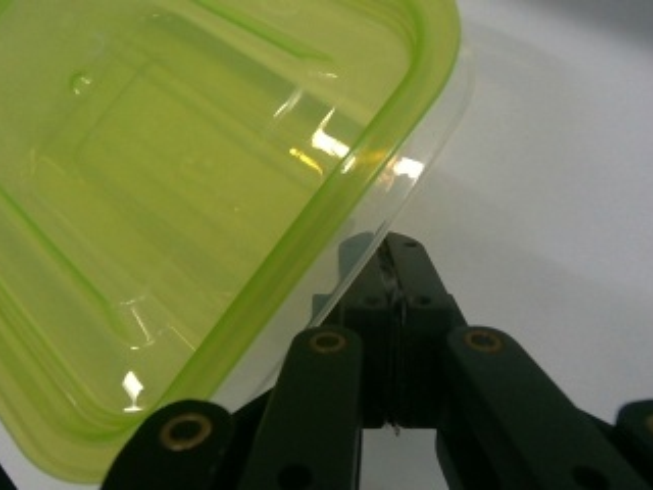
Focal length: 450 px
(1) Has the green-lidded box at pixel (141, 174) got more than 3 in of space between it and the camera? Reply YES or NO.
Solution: YES
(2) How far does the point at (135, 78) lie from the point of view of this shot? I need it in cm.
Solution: About 17.1 cm
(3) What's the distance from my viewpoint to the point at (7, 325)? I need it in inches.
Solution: About 6.0 in
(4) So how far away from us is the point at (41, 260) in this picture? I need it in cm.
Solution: About 16.6 cm
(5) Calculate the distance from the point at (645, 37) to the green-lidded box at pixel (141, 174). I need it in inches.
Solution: About 6.5 in
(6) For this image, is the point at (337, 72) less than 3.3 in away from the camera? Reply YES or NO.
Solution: NO
